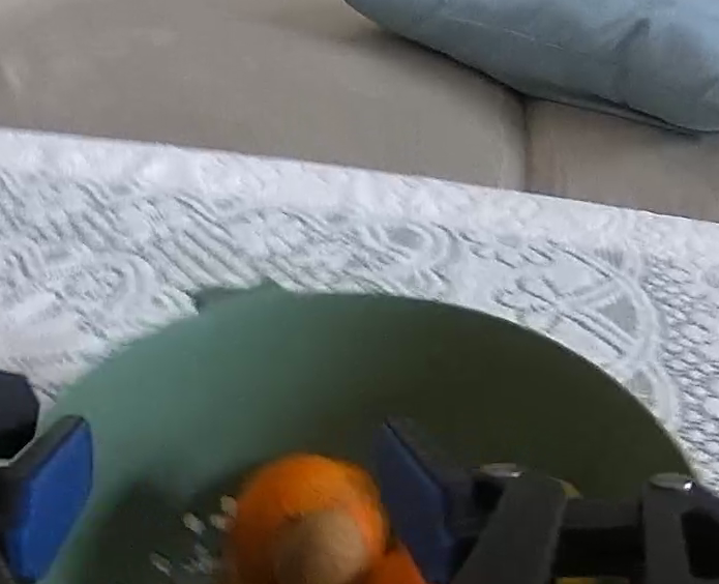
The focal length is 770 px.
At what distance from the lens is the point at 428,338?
10.82 inches

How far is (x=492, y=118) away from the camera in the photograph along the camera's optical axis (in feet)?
2.331

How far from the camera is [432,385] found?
0.907 ft

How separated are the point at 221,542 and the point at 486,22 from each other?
1.943ft

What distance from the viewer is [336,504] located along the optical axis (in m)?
0.214

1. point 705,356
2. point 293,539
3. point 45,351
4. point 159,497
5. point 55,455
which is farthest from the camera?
point 705,356

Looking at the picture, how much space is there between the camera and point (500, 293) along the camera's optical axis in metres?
0.440

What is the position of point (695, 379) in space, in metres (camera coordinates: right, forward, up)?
(0.180, 0.384, -0.047)

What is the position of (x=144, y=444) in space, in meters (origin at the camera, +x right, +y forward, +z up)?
(-0.072, 0.254, -0.053)

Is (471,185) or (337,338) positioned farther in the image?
(471,185)

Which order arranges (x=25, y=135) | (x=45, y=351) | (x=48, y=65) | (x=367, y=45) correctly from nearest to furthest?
(x=45, y=351) < (x=25, y=135) < (x=48, y=65) < (x=367, y=45)

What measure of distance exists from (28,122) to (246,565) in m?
0.556

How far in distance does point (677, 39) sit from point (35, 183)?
21.40 inches

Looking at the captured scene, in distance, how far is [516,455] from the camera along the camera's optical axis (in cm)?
26.4

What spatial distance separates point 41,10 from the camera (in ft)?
3.101

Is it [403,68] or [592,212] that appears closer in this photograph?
[592,212]

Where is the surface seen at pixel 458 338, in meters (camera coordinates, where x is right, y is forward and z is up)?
(0.035, 0.272, -0.016)

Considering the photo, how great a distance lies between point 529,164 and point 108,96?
1.269 ft

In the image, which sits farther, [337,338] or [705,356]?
[705,356]

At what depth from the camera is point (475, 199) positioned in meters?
0.540

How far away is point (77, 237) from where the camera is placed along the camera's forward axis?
18.10 inches

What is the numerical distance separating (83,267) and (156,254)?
0.045 m

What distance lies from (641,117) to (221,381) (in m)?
0.559
